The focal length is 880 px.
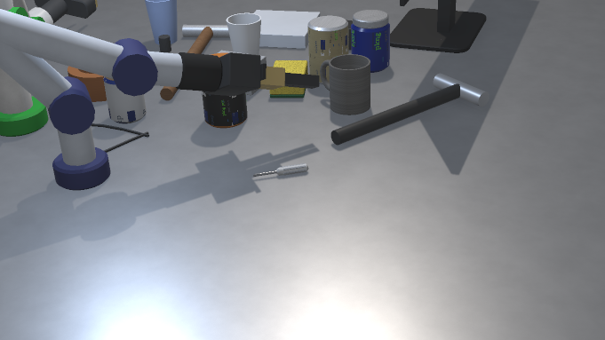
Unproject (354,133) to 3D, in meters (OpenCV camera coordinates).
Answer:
(0.084, -0.059, 1.425)

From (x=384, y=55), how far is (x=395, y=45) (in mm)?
128

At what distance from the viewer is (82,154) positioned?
4.331ft

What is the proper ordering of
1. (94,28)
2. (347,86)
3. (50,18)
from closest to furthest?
(347,86) → (50,18) → (94,28)

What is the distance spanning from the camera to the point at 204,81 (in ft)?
4.329

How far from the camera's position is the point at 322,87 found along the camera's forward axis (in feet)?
5.341

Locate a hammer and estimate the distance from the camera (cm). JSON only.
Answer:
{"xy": [413, 107], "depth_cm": 149.0}

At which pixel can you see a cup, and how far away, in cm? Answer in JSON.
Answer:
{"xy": [244, 33], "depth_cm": 171.5}

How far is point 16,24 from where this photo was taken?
1.203 metres

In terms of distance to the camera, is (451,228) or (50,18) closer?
(451,228)

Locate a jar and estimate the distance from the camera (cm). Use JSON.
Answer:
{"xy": [371, 37], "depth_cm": 163.7}

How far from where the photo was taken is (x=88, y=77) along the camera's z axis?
1.591 m

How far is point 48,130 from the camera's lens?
4.973ft

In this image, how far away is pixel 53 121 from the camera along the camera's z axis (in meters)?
1.270

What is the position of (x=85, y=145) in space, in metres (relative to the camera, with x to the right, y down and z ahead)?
(-0.325, -0.037, 1.318)

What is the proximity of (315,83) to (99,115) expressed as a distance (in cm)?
41.2

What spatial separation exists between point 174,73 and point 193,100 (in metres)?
0.303

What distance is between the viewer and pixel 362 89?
1503mm

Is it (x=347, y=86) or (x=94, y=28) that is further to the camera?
(x=94, y=28)

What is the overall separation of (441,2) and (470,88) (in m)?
0.324
